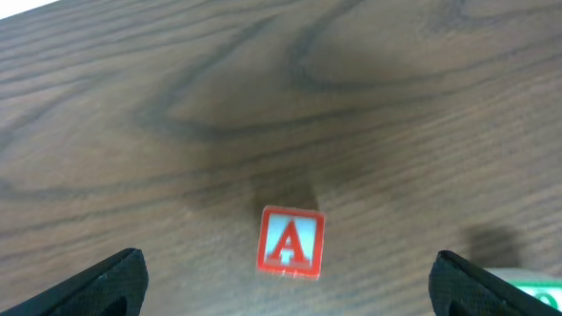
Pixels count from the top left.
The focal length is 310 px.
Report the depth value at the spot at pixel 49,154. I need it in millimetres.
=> 193
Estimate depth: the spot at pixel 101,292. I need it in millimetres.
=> 75
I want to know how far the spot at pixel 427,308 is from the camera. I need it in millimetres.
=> 167
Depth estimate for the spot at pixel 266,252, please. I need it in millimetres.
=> 147
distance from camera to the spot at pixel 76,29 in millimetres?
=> 208
